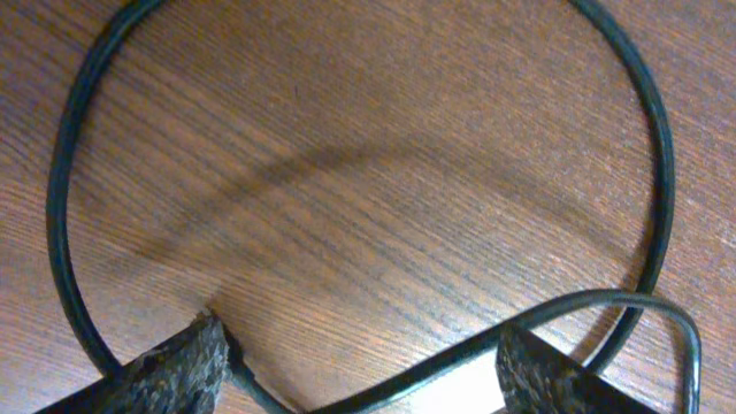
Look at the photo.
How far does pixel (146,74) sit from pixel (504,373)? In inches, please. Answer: 5.9 inches
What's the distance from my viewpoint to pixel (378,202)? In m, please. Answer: 0.147 meters
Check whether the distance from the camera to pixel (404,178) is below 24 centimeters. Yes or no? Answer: yes
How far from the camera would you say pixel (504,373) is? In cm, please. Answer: 9.6 centimeters
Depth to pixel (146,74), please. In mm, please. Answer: 132 millimeters
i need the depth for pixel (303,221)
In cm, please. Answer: 14.5 centimeters
